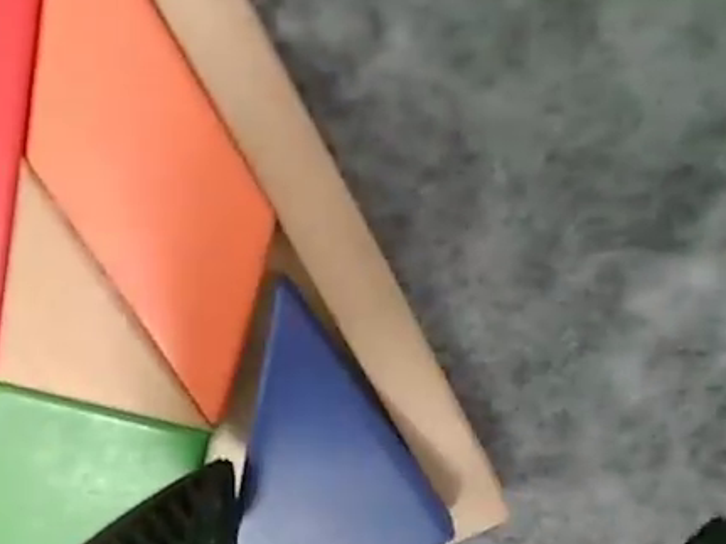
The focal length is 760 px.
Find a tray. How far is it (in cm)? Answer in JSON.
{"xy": [310, 174], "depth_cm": 10.7}
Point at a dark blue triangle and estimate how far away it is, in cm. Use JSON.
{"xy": [319, 469], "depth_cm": 11.6}
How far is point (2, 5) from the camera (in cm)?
9.9
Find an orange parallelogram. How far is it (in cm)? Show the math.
Pixel: (142, 182)
Edge pixels: (43, 1), (242, 341)
Apparent size = sqrt((242 - 43)^2 + (341 - 1)^2) = 394 px
Physical size: about 5.3 cm
Distance = focal length * physical size / apparent size = 760 * 5.3 / 394 = 10.2 cm
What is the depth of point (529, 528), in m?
0.138
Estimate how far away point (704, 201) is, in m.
0.112
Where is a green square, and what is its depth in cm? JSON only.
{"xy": [74, 477], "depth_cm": 12.7}
